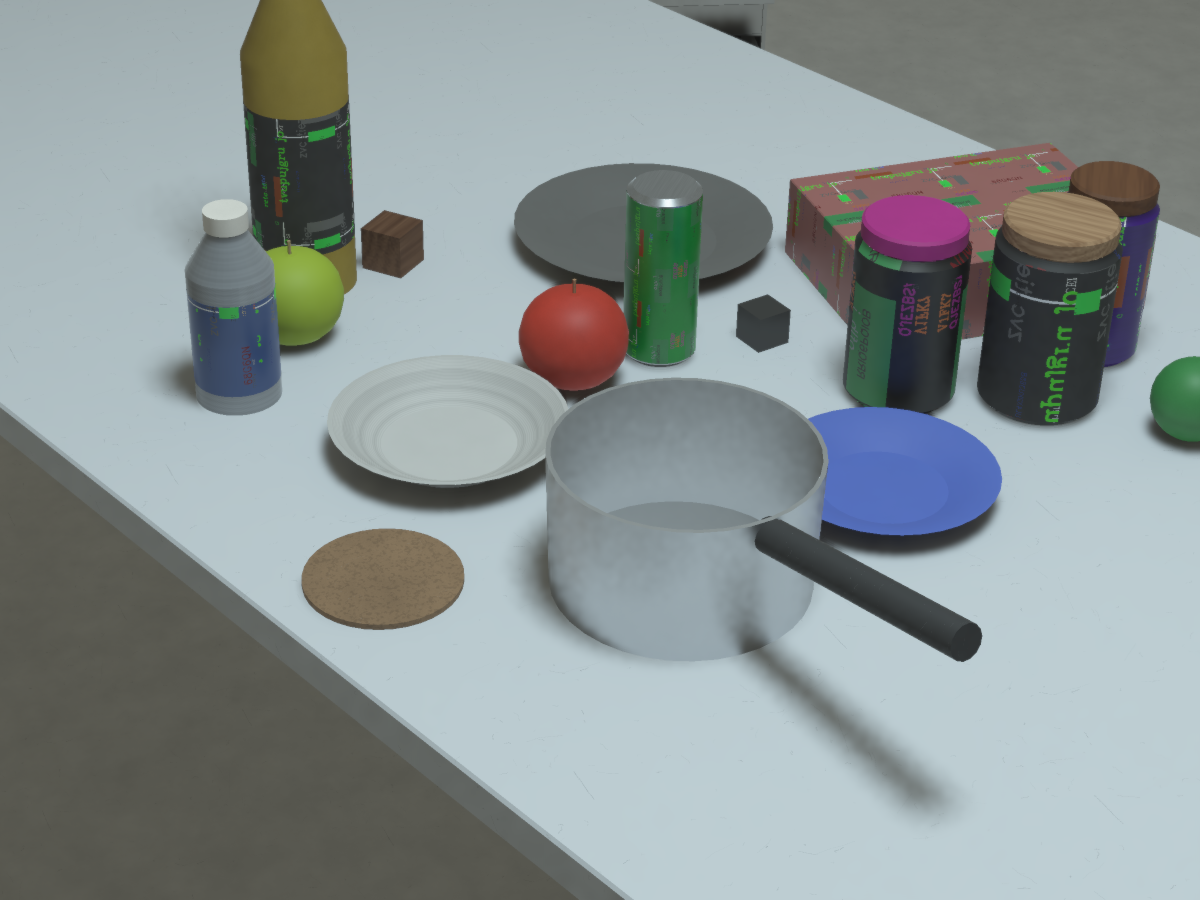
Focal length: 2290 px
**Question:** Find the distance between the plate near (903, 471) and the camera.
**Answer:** Around 153 centimeters.

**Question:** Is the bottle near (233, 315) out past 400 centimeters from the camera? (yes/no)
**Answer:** No.

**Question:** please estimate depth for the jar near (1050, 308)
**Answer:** Around 153 centimeters.

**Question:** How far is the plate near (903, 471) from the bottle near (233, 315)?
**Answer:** Around 46 centimeters.

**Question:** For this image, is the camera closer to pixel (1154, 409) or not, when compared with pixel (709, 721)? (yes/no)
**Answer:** No.

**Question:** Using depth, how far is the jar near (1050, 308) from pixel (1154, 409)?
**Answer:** Around 11 centimeters.

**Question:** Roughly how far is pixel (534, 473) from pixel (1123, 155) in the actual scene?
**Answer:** Around 248 centimeters.

